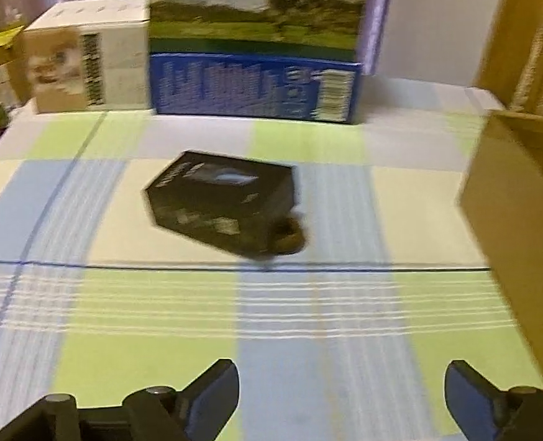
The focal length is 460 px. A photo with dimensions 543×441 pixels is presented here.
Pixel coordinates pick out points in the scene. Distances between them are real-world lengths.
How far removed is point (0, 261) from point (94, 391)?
7.14 inches

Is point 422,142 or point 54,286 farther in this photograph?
point 422,142

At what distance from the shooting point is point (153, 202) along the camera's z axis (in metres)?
0.42

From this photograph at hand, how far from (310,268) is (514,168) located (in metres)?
0.21

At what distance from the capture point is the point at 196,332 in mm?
356

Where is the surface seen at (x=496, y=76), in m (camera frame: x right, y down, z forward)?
(0.396, -0.271, 0.745)

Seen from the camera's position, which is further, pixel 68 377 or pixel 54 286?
pixel 54 286

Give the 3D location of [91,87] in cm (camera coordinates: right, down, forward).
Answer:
(-24.8, -18.0, 58.0)

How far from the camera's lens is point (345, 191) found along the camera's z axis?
50.0 centimetres

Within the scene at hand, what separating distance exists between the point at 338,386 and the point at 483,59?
0.67 m

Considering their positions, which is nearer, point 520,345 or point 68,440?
point 68,440

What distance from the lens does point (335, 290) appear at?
1.296ft

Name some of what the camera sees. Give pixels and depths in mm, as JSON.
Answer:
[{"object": "checked tablecloth", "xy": [109, 310], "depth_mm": 366}, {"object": "small black box", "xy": [222, 198], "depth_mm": 394}, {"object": "white box", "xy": [87, 55], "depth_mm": 548}, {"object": "blue-and-white milk carton case", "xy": [264, 18], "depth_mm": 521}]

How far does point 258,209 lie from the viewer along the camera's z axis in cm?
37.9

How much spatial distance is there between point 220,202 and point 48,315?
6.98 inches

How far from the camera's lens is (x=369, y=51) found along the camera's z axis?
1492mm

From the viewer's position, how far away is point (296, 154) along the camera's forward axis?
21.61 inches

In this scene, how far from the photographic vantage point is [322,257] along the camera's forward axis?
425 millimetres
